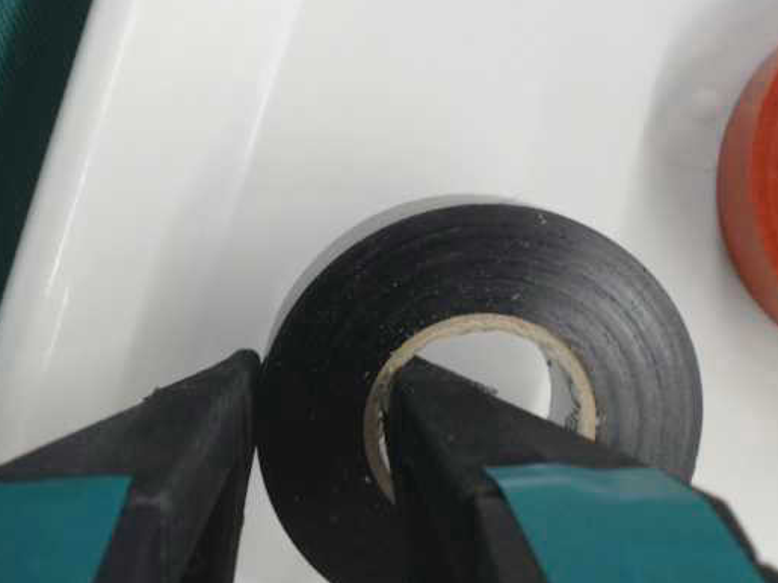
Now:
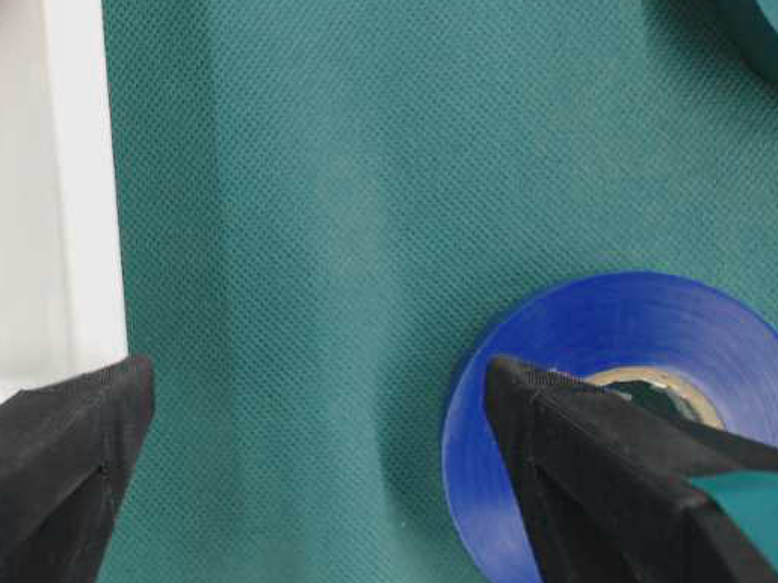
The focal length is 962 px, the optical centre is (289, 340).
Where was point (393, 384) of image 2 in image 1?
out of view
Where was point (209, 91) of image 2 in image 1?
out of view
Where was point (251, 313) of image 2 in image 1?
out of view
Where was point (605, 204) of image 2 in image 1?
out of view
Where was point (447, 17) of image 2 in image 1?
out of view
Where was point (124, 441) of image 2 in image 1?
on the gripper
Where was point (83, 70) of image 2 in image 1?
out of view
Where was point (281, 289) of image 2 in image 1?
out of view
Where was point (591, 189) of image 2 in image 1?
out of view
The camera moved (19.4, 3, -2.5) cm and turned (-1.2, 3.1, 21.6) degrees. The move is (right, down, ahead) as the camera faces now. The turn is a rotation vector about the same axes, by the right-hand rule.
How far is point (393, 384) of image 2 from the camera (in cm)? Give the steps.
In image 1: out of view, so can't triangulate
Depth ≈ 20.9 cm
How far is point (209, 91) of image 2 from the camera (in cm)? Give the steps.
In image 1: out of view, so can't triangulate
Depth ≈ 20.9 cm
